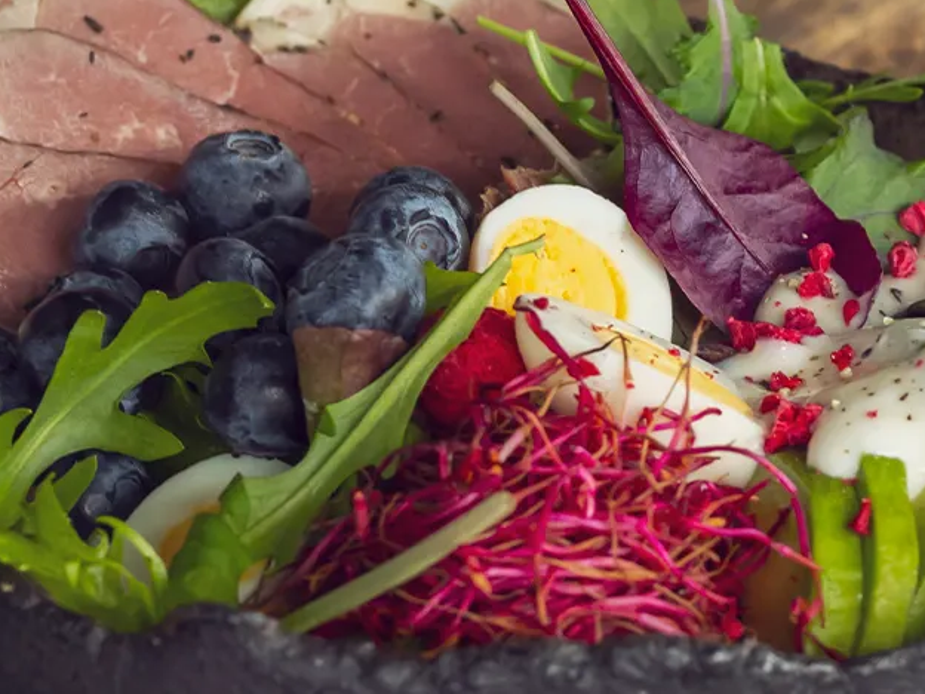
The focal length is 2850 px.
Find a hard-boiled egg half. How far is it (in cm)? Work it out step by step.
Location: (642, 381)
Edges: (518, 309), (759, 450)
Apparent span = √((759 - 518)² + (450 - 309)²) = 279 px
True span ≈ 4.0 cm
Distance = focal length · true span / apparent span = 2850 · 4.0 / 279 = 40.9 cm
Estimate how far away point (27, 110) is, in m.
0.462
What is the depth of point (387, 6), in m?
0.484
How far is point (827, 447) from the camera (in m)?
0.392
